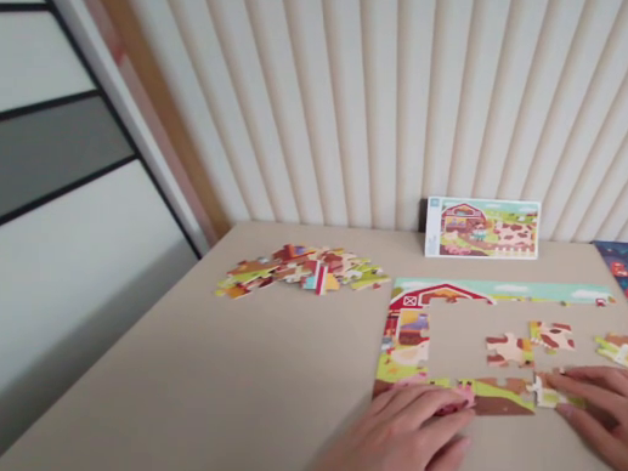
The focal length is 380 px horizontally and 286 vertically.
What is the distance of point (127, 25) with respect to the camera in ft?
1.62

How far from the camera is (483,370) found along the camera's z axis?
0.36 m

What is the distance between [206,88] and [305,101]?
0.11 m

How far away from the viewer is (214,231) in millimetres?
722

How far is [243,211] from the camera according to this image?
674 mm

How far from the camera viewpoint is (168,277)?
0.57 m

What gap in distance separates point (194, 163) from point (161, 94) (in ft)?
0.39

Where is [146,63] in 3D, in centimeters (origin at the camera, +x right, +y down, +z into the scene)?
(-16.9, -25.5, 52.6)

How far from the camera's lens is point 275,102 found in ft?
1.69

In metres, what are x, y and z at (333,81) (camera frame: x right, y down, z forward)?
(0.025, -0.241, 0.471)

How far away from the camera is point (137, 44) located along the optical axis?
50.7 centimetres

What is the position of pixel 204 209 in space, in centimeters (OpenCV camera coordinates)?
(-15.0, -5.2, 68.9)

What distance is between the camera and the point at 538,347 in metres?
0.37

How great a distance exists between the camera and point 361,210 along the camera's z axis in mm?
614
